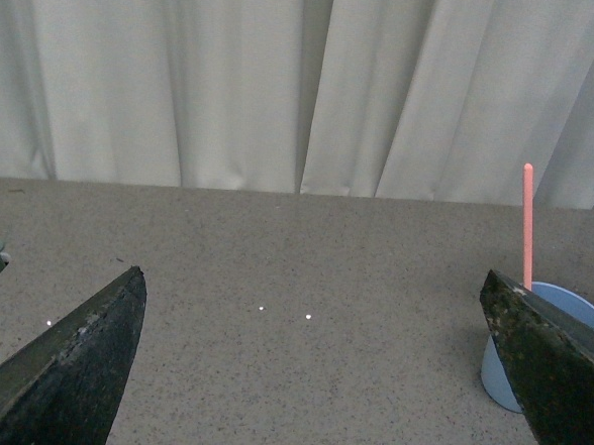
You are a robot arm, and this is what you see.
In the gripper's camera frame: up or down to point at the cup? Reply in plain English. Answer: Should be down.
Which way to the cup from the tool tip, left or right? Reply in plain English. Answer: I'd say right.
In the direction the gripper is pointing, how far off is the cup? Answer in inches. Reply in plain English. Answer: Approx. 7.2 inches.
